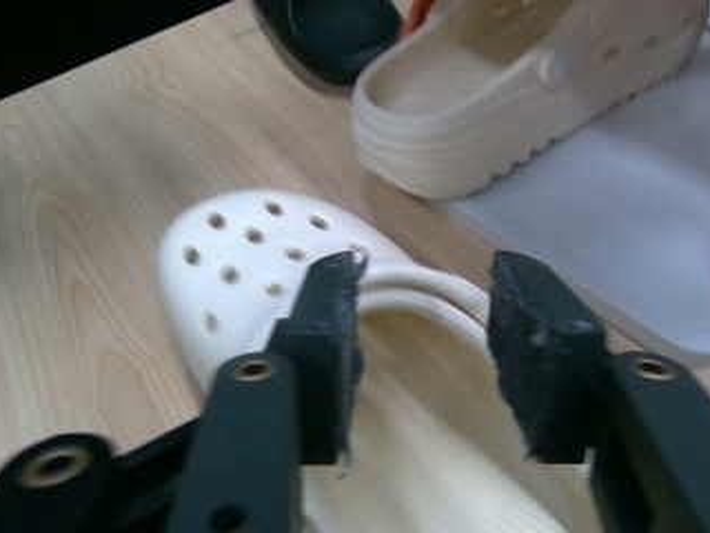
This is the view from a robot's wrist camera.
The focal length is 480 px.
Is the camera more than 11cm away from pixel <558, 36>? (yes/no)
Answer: yes
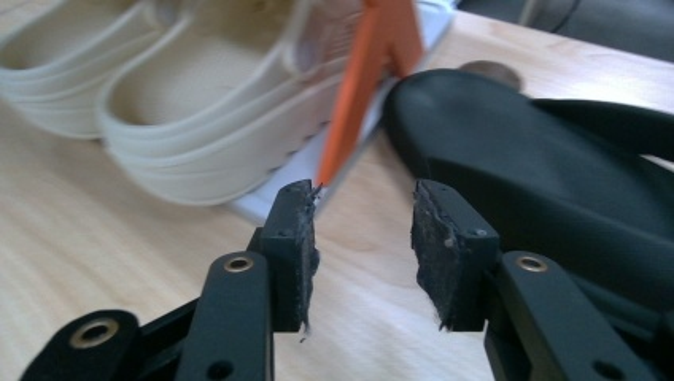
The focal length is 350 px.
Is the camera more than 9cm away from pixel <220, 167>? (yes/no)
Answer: yes
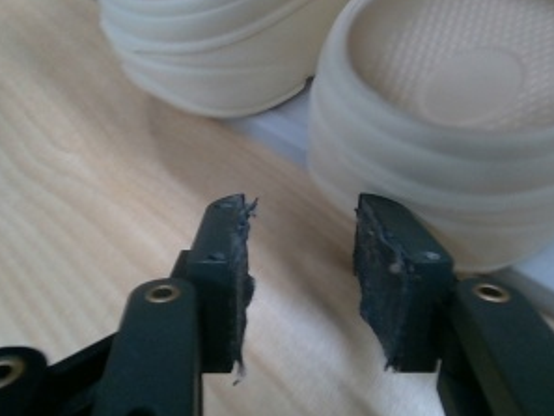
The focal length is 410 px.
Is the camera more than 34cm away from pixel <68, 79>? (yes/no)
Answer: no
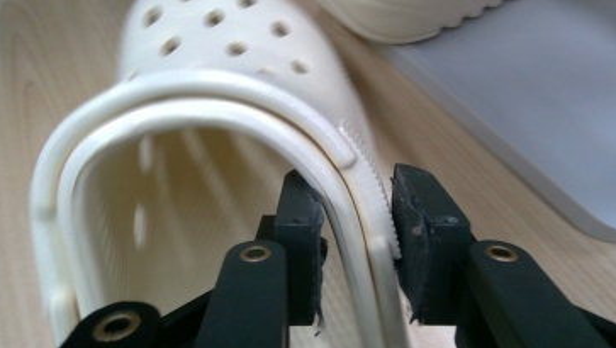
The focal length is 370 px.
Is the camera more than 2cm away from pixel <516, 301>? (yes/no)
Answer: yes
